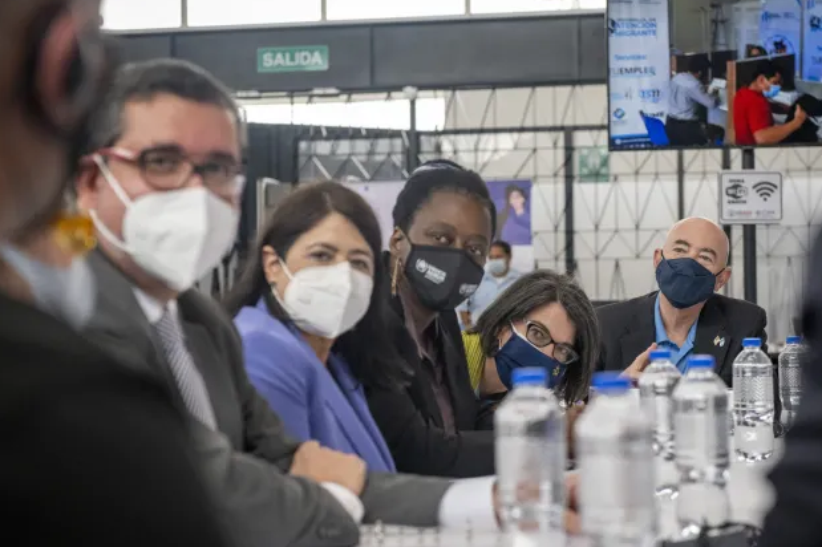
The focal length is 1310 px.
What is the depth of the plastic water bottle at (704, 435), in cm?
237.7
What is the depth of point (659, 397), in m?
3.395
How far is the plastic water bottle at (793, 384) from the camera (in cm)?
548.8
